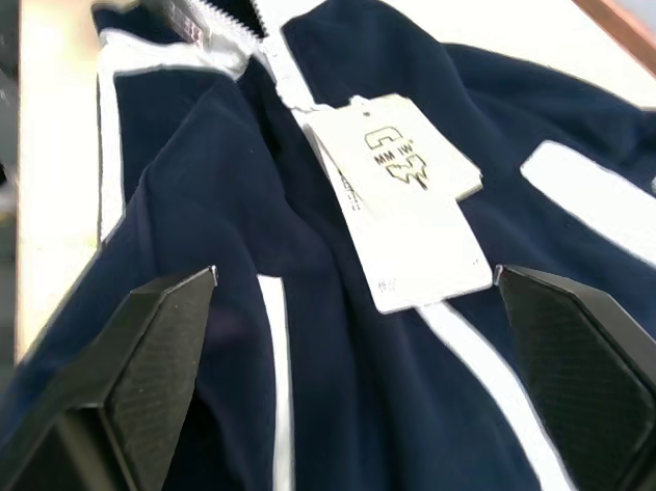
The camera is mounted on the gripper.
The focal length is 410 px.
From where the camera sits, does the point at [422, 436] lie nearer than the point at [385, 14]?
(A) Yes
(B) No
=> A
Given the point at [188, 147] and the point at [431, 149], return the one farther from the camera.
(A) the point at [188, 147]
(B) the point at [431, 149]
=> B
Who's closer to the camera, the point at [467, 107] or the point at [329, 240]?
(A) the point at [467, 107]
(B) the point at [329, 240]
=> B
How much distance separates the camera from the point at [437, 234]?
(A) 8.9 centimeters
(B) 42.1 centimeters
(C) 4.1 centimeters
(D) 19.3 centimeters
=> D
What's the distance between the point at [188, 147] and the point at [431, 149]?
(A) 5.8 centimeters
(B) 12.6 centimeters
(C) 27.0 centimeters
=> B
